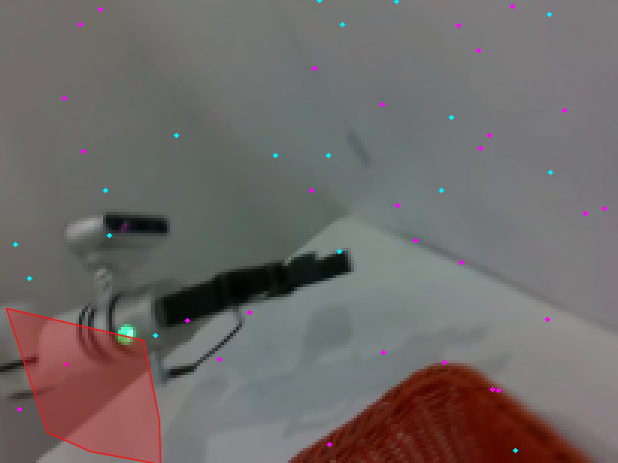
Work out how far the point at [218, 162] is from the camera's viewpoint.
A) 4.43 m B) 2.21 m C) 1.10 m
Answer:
C) 1.10 m
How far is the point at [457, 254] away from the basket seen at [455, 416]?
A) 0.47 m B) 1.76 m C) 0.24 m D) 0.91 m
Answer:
C) 0.24 m
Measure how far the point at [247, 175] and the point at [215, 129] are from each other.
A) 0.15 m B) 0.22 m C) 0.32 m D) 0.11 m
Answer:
D) 0.11 m
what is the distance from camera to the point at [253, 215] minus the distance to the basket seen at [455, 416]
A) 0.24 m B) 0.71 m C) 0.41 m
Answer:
B) 0.71 m
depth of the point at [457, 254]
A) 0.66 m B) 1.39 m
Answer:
A) 0.66 m
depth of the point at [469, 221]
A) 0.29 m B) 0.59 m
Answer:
B) 0.59 m
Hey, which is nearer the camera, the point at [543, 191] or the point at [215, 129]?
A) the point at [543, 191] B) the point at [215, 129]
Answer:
A) the point at [543, 191]
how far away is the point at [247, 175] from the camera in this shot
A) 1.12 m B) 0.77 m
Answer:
A) 1.12 m
